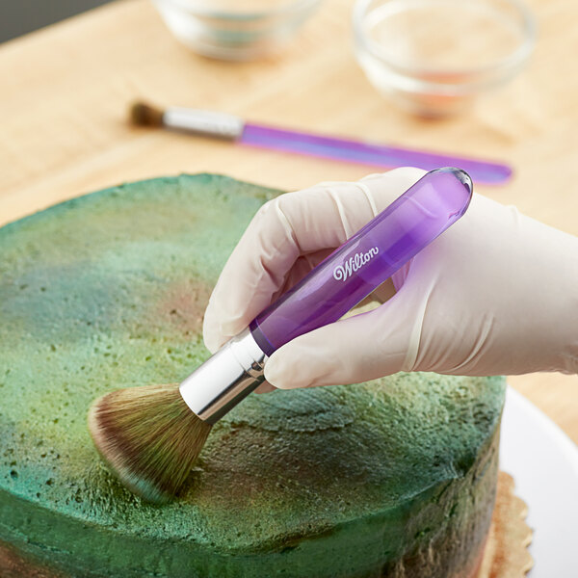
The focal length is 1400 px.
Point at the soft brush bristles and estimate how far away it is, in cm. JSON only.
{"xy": [147, 438], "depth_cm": 44.9}
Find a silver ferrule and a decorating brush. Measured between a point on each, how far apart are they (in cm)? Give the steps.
Silver ferrule: pixel (224, 378), depth ~ 43.9 cm
Decorating brush: pixel (236, 368), depth ~ 43.8 cm
Gap across the image ~ 0.5 cm
Depth gap = 43.9 - 43.8 = 0.1 cm
Straight-line distance = sqrt(gap across the image**2 + depth gap**2) = sqrt(0.5**2 + 0.1**2) = 0.5 cm
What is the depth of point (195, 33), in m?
0.772
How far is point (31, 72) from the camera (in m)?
0.762
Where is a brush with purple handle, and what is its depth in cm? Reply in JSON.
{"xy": [309, 143], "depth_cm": 72.2}
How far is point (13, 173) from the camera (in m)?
0.696
